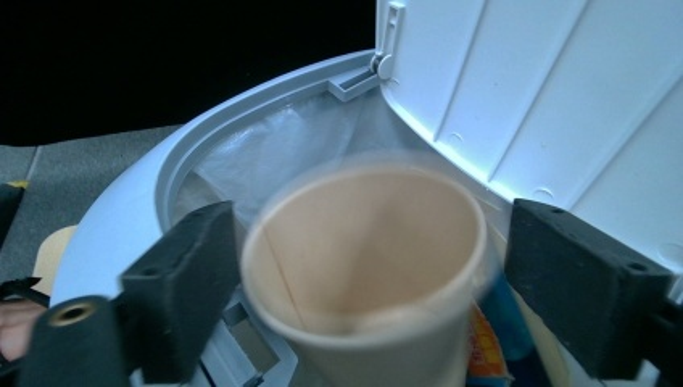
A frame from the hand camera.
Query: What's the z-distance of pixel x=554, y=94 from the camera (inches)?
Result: It's about 5.0 inches away.
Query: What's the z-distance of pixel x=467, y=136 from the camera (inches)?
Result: It's about 6.3 inches away.
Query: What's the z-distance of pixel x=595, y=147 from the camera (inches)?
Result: It's about 4.8 inches away.
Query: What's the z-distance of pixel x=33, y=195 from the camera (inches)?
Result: It's about 50.3 inches away.
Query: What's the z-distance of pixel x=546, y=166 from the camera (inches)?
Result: It's about 5.5 inches away.
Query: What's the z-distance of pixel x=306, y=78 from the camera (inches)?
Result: It's about 6.5 inches away.
